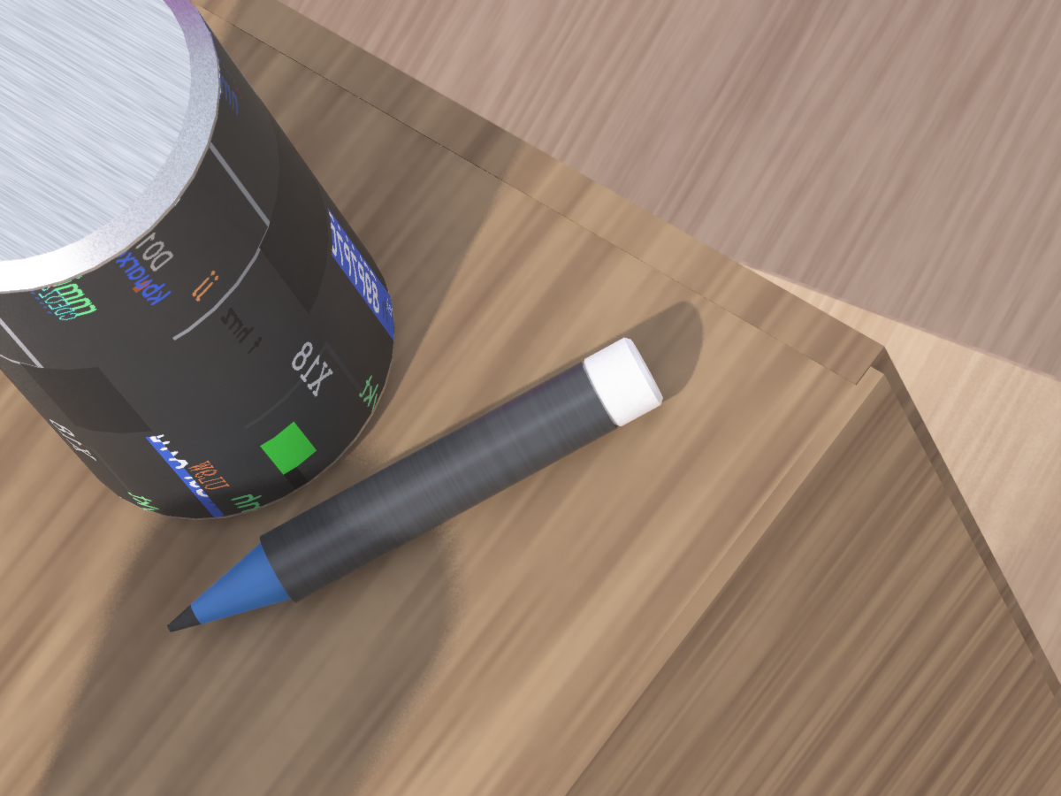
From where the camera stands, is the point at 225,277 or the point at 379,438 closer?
the point at 225,277

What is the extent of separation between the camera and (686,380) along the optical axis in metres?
0.92

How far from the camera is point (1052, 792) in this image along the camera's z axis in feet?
3.51

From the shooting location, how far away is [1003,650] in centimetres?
101.1

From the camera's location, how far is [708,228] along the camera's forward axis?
244.9 cm

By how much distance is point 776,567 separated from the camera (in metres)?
0.91

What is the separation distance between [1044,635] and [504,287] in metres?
0.50

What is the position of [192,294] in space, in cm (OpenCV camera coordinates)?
(-6.5, -2.0, 86.5)

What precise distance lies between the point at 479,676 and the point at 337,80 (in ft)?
0.49

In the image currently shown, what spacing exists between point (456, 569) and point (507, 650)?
0.02 m

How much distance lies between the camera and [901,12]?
97.40 inches

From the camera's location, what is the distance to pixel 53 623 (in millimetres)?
938

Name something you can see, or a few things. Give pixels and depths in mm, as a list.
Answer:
- marker [434,484]: 908 mm

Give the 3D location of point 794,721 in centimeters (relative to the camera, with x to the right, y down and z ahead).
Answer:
(5.5, 6.8, 94.6)

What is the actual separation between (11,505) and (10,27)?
127mm

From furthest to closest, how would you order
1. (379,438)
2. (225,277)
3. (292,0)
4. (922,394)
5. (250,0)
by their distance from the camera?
(292,0), (922,394), (250,0), (379,438), (225,277)

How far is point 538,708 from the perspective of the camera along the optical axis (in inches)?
35.20

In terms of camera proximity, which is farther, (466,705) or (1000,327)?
(1000,327)
